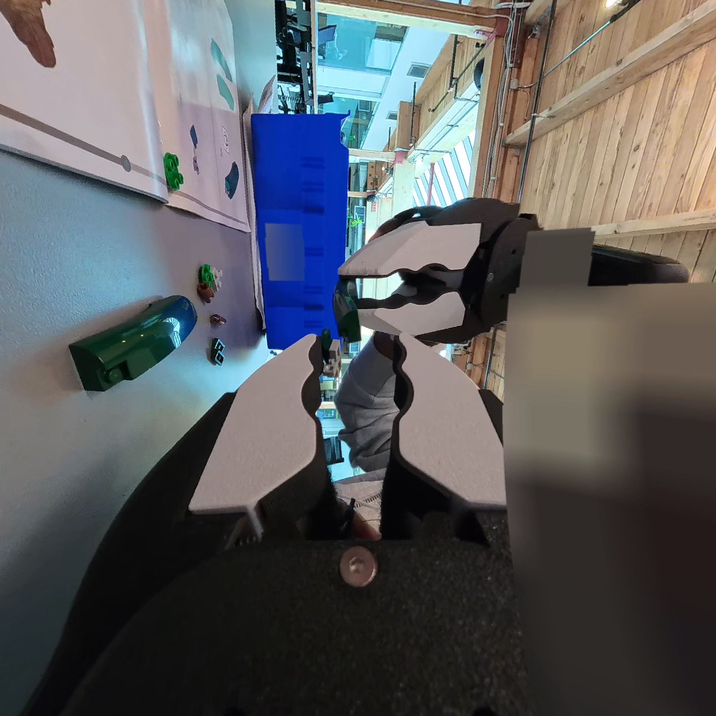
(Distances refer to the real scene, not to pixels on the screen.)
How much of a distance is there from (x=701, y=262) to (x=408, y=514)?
126.06 inches

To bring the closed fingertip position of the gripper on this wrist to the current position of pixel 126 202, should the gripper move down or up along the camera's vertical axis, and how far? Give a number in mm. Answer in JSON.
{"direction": "up", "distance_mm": 54}

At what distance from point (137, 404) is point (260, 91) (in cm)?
48.9

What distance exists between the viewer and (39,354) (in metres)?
0.082

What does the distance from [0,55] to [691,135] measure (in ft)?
11.874

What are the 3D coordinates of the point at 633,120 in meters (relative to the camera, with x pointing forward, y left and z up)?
(2.591, -2.372, 2.051)

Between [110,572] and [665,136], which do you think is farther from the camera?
[665,136]

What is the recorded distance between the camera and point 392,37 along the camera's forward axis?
468.9cm

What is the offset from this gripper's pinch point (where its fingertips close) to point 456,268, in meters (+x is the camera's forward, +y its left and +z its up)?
(0.043, -0.061, 0.047)

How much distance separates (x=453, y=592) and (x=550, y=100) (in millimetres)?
5043

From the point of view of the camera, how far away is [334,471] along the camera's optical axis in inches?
130.15

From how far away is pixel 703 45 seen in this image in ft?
6.977

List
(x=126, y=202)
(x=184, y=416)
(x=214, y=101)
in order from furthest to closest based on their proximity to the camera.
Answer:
(x=214, y=101) → (x=184, y=416) → (x=126, y=202)

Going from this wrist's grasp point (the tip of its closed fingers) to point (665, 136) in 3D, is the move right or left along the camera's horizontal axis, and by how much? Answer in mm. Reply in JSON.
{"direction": "right", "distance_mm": 2401}

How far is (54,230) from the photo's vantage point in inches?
3.41

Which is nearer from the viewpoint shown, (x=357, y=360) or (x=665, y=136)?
(x=357, y=360)

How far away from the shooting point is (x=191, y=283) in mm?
182

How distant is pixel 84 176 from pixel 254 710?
0.142 m

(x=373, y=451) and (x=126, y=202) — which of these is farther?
(x=373, y=451)

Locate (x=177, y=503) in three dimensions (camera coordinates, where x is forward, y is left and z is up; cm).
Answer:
(6.4, 3.8, -3.1)

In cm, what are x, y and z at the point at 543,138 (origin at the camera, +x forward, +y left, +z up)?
(359.9, -222.7, 263.4)

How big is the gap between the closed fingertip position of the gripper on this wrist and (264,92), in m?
0.397

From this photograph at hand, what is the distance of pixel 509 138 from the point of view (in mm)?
3763

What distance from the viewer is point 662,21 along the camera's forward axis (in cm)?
235.5

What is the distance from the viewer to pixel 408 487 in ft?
0.234

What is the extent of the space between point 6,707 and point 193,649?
8.4 cm

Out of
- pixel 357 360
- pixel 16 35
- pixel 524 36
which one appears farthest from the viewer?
pixel 524 36
